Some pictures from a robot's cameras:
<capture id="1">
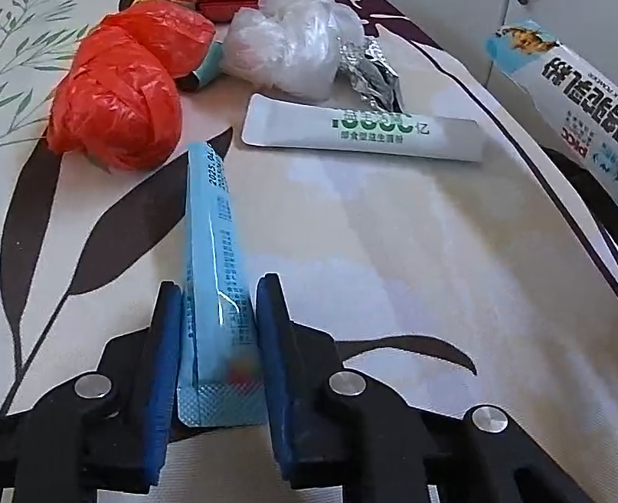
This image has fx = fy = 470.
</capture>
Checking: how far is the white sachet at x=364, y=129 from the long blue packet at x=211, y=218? 0.072 metres.
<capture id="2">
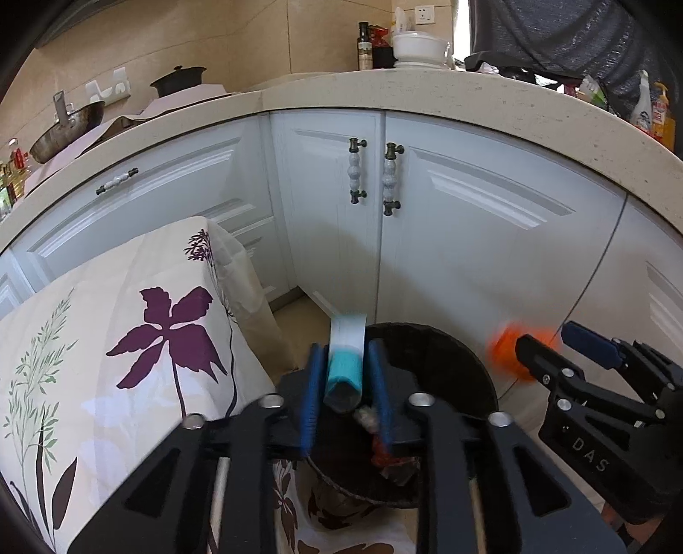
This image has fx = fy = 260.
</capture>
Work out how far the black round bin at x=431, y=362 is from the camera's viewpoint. 0.402 metres.
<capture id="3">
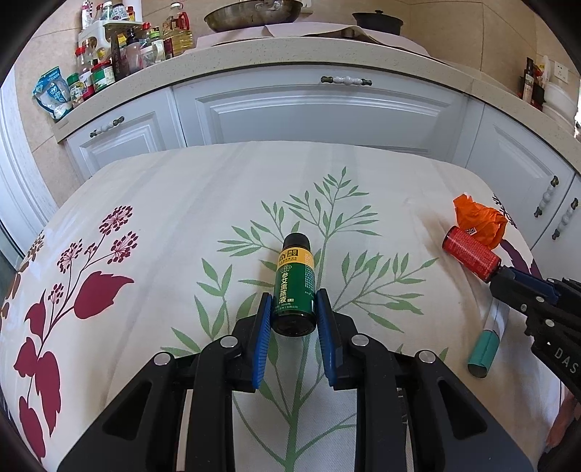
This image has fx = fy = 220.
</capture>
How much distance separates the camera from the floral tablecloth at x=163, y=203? 0.219 metres.
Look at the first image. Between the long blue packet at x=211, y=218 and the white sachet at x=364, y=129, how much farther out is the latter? 0.038 metres.
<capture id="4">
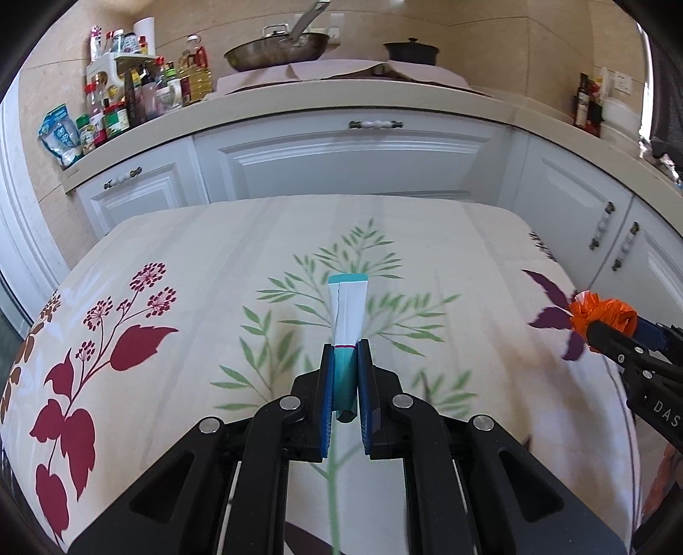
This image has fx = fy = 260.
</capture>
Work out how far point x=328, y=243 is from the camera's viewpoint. 0.280 metres.
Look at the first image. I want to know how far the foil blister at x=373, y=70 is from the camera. 0.185 metres.
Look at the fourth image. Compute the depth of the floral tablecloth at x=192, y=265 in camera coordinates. 0.263 metres.
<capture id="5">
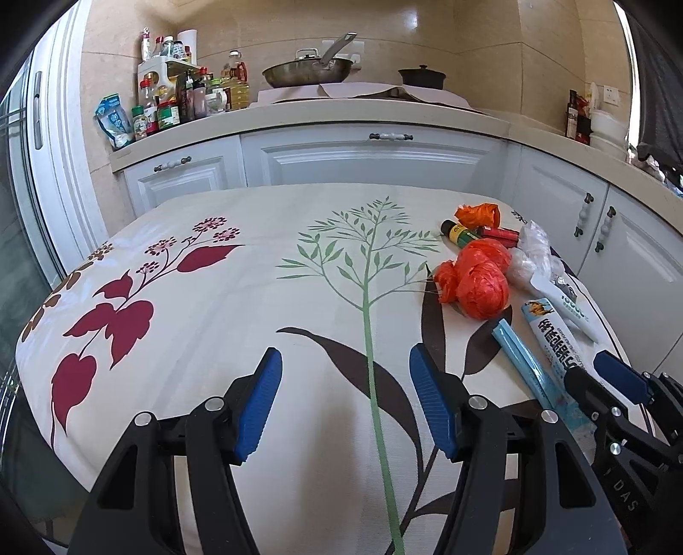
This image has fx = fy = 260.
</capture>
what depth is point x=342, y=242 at 0.288 metres.
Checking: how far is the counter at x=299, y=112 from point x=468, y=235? 0.521 metres.
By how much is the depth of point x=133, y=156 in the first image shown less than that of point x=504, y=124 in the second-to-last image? 0.366 metres.
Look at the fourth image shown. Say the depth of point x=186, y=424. 0.136 metres.
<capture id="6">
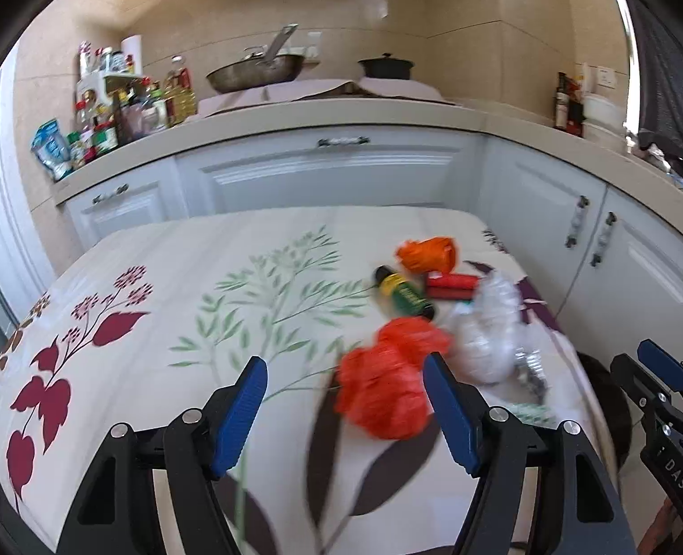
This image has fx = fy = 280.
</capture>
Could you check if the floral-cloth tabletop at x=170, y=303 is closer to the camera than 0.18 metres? No.
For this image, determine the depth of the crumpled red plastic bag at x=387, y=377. 0.134 metres.
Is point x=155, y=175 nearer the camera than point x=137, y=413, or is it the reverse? Point x=137, y=413.
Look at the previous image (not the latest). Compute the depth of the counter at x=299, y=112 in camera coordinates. 0.532 metres.
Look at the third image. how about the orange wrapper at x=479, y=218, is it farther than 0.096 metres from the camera Yes.
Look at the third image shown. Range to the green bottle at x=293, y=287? 0.113 metres.
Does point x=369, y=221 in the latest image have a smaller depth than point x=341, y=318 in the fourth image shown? No.
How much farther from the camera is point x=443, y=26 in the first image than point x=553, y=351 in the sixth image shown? 0.452 metres.
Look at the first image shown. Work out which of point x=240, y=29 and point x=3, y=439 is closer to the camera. Point x=3, y=439.
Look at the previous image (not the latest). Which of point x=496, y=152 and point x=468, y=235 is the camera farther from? Point x=496, y=152.
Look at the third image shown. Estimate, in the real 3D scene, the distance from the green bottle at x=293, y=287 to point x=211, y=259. 0.082 metres.
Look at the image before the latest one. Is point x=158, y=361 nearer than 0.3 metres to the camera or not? Yes.
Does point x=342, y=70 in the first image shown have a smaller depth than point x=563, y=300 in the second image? Yes.
